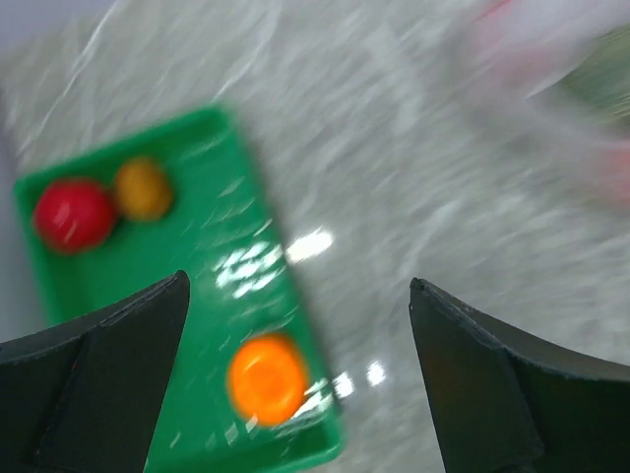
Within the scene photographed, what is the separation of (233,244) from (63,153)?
242 millimetres

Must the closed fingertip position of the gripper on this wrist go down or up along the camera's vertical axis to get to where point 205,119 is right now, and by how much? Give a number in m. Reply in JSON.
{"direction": "up", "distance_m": 0.143}

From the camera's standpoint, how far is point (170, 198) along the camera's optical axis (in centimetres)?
43.2

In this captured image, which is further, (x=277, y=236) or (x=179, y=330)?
(x=277, y=236)

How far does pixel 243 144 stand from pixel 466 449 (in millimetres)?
411

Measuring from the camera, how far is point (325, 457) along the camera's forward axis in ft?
1.177

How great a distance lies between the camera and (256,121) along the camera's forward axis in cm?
45.3

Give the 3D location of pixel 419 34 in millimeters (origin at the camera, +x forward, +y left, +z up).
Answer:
(450, -125, 240)

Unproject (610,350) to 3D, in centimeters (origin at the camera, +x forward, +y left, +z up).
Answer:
(40.9, -31.9, -11.9)

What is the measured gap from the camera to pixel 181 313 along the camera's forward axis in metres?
0.143

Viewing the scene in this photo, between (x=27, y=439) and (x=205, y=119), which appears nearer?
(x=27, y=439)

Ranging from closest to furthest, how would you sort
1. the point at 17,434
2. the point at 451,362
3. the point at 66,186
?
the point at 17,434, the point at 451,362, the point at 66,186

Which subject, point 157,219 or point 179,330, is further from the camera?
point 157,219

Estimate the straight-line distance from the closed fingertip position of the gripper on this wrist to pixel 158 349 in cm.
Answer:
5.4

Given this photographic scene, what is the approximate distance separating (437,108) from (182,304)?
39.4 cm

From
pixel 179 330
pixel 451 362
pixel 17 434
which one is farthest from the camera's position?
pixel 179 330

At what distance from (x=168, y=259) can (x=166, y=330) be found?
0.339 m

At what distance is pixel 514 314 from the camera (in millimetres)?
418

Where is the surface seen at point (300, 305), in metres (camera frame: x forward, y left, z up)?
(0.433, 0.014, -0.075)

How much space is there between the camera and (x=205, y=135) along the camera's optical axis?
0.436m

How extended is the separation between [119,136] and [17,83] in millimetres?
153

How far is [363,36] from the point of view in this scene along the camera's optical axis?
1.489 feet

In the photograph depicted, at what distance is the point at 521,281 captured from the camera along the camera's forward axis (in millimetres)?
420

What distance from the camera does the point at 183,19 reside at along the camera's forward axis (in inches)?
18.47

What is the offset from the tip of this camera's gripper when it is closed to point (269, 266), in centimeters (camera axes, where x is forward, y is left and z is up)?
(28.6, 4.4, -1.3)

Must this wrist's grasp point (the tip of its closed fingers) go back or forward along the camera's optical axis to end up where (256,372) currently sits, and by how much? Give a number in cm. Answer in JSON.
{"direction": "forward", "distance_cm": 22.2}
